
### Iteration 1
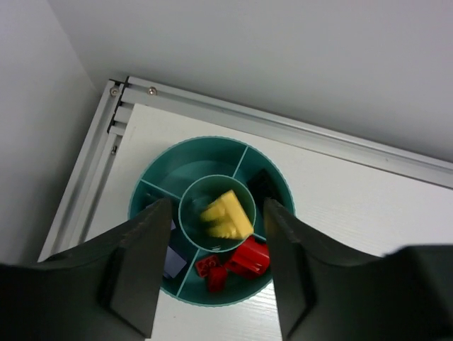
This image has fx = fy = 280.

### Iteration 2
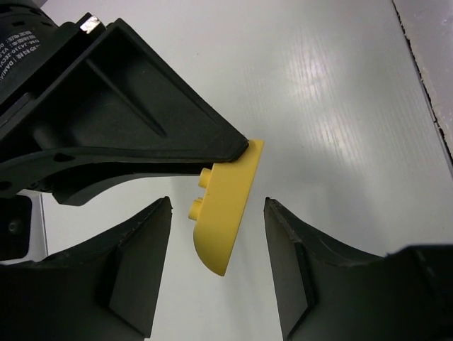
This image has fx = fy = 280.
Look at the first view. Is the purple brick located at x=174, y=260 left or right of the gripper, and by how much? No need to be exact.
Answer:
2 inches left to line up with the purple brick located at x=174, y=260.
